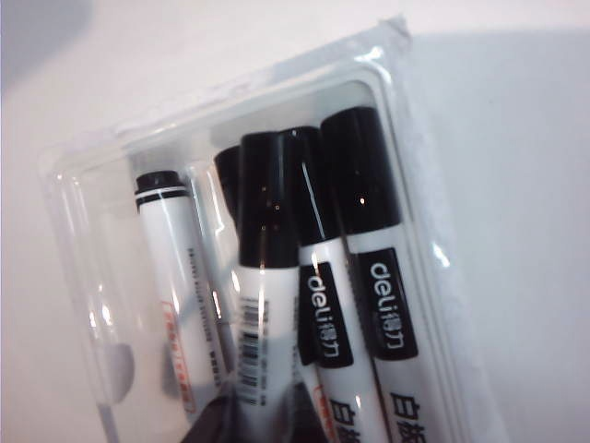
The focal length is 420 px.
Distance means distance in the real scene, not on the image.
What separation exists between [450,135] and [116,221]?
0.373ft

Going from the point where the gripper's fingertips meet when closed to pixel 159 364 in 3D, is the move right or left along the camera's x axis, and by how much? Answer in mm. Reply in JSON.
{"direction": "left", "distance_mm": 41}

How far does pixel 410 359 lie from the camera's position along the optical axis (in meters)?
0.101

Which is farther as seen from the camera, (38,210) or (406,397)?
(38,210)

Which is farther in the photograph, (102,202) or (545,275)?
(102,202)

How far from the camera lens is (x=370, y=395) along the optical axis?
0.106 m

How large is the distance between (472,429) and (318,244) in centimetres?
6.3

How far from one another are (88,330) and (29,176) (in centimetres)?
6.3

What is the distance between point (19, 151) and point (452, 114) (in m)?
0.156

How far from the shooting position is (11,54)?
0.520ft

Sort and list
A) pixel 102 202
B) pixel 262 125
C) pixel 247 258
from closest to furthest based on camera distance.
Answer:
pixel 247 258
pixel 262 125
pixel 102 202

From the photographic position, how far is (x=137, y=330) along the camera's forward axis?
0.496 ft

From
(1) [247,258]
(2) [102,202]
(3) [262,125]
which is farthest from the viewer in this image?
(2) [102,202]

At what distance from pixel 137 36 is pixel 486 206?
120mm

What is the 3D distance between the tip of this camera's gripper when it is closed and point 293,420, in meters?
0.016

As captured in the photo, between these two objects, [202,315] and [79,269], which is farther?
[79,269]

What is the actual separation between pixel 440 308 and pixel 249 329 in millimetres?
51

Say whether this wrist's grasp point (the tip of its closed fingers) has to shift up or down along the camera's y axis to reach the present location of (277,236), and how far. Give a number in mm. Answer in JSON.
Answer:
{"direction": "up", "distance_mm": 34}

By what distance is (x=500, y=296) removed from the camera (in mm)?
109

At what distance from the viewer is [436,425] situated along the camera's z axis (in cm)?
10.1

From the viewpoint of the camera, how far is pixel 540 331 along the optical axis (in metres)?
0.108

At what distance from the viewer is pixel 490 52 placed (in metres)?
0.106

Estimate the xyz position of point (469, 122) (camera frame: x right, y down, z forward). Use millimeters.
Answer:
(43, -25, 108)

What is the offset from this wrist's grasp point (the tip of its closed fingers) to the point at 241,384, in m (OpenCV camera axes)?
(-0.003, -0.004, -0.011)

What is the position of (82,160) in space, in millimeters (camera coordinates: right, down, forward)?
(-78, -22, 152)

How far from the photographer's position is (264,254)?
0.088m

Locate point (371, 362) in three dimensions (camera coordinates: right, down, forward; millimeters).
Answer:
(18, 36, 107)
